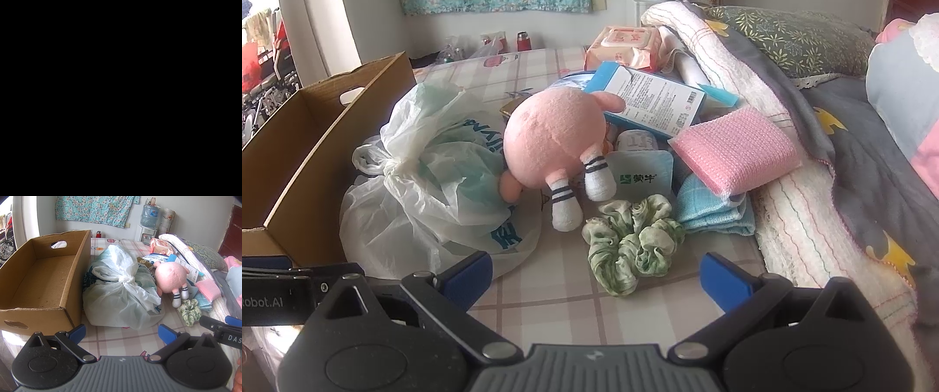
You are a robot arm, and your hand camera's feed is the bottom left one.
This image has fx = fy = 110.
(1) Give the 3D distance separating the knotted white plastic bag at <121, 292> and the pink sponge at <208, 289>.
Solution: About 0.302 meters.
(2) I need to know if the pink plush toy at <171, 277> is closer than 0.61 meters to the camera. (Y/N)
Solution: Y.
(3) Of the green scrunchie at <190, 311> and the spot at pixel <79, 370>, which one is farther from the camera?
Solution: The green scrunchie at <190, 311>.
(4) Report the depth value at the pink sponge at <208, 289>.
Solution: About 0.309 meters.
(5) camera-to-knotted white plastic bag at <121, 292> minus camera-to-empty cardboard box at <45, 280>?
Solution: About -0.047 meters.
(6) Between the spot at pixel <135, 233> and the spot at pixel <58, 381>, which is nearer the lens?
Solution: The spot at pixel <58, 381>.
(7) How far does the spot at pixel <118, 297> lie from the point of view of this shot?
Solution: About 0.260 meters.
